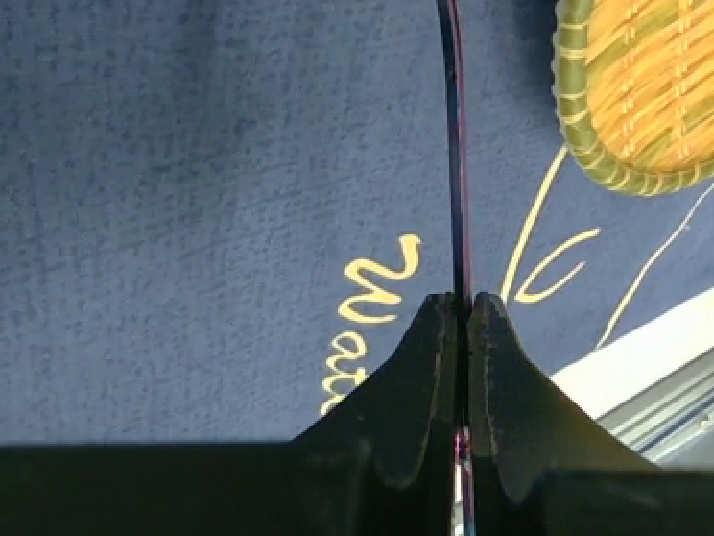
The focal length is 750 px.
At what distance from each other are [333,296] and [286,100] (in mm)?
69

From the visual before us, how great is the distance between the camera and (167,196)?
15.4cm

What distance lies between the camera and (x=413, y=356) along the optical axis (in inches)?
4.32

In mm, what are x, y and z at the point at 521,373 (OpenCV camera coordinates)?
(22, 14, 101)

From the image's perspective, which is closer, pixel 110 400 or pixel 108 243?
pixel 108 243

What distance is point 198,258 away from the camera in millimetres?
171

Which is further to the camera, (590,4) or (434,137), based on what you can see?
(434,137)

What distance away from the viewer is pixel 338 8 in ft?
0.477

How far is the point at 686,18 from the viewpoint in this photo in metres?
0.201

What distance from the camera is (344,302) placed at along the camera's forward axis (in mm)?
213

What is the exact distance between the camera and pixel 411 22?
15.7 centimetres

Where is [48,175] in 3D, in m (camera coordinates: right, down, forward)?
(-0.053, -0.016, 0.137)

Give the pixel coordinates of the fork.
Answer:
[446, 45]

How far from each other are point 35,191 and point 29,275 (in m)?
0.019

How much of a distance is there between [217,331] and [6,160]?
2.84 inches

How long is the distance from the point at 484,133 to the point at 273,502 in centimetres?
17.2

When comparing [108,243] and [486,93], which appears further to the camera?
[486,93]

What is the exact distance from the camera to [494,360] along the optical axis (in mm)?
107
